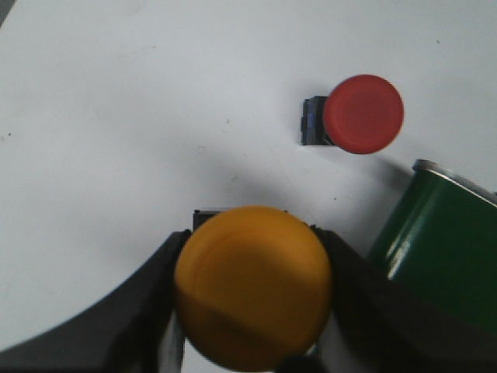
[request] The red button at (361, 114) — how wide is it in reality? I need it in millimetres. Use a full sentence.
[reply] The red button at (361, 114) has a width of 36 millimetres.
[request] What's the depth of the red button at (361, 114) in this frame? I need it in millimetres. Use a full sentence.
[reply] The red button at (361, 114) appears at a camera distance of 180 millimetres.
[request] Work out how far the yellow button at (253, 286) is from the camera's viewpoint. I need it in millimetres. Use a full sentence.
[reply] Looking through the camera, the yellow button at (253, 286) is about 94 millimetres away.
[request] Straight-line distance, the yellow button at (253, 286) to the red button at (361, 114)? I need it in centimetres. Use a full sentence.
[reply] The 3D distance between the yellow button at (253, 286) and the red button at (361, 114) comes to 11.4 centimetres.
